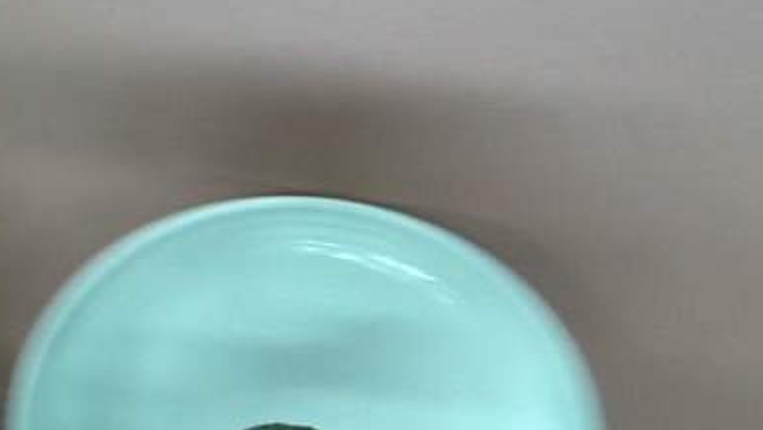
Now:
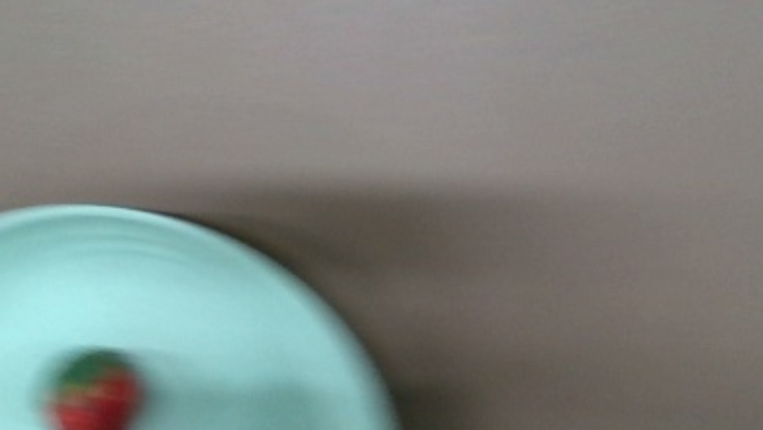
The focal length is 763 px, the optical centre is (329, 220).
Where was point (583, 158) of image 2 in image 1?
out of view
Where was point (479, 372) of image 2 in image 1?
[679, 387]
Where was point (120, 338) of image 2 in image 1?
[327, 323]
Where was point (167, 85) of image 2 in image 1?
[416, 67]
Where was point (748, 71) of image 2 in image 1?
out of view
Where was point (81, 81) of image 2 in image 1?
[322, 53]
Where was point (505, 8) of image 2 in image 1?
out of view
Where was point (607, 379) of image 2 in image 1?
out of view
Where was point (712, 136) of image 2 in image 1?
out of view
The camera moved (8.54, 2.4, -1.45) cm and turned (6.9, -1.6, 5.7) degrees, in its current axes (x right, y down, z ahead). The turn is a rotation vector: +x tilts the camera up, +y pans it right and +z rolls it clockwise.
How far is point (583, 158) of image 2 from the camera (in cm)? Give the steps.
Same point in image 1: out of view, so can't triangulate
Depth by eye ≈ 25.7 cm
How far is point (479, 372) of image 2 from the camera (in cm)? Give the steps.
Same point in image 1: (679, 387)
Lens distortion: small
With the camera's turn undone = (679, 387) rotated by (-6.9, 1.6, -5.7) degrees = (737, 450)
Parallax in x = 737 - 479 = 258 px
Pixels from centre = 737 - 329 = 408 px
Depth = (focal length * move right - pixels from centre * move ahead) / parallax = (763 * 8.54 - 408 * (-1.45)) / 258 = (6516.02 - (-591.6)) / 258 = 7107.62 / 258 = 27.5 cm
